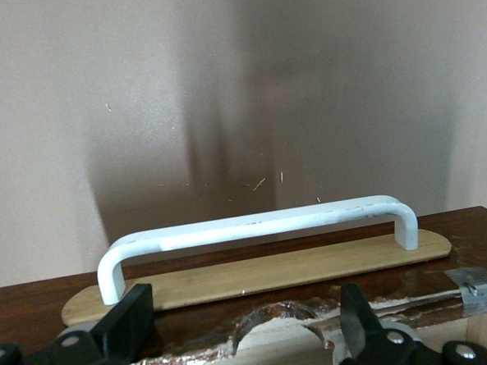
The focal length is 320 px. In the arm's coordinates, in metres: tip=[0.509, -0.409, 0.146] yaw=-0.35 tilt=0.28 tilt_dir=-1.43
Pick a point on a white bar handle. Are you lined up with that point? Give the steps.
White bar handle: pixel (250, 225)
Spot straight below the gripper: (245, 291)
Gap right in the picture ≈ 0.005 m
Gap up in the picture ≈ 0.036 m
Picture right, in the arm's axes = (cos(yaw), sin(yaw)) = (cos(-0.35), sin(-0.35)) = (0.939, -0.343)
Picture up, in the arm's axes = (-sin(yaw), cos(yaw)) = (0.343, 0.939)
Move = gap right * picture right + gap up * picture up = 0.005 * (0.939, -0.343) + 0.036 * (0.343, 0.939) = (0.017, 0.032) m
Target = tip + move = (0.509, -0.409) + (0.017, 0.032) = (0.526, -0.377) m
Distance to move = sqrt(0.017^2 + 0.032^2) = 0.036 m
Lined up (within 0.02 m)? 0.036 >= 0.02, so no
